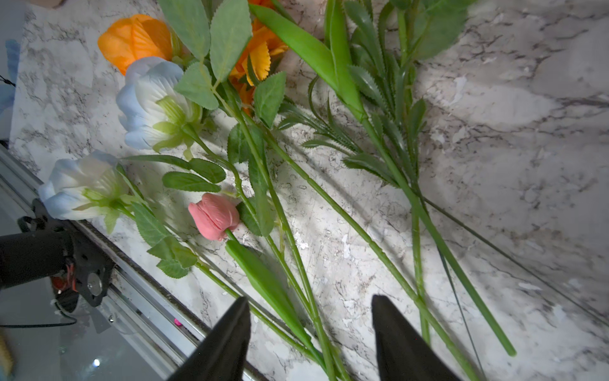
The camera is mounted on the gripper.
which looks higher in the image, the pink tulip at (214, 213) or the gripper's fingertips the pink tulip at (214, 213)
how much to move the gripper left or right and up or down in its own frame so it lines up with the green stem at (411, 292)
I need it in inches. right: 3.0 inches, down: 1.8 inches
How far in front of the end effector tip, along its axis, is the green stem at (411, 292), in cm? about 4.7 centimetres
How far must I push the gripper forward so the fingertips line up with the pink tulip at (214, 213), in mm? about 100 millimetres
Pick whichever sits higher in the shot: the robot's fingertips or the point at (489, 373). the robot's fingertips
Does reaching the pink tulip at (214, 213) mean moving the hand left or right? left
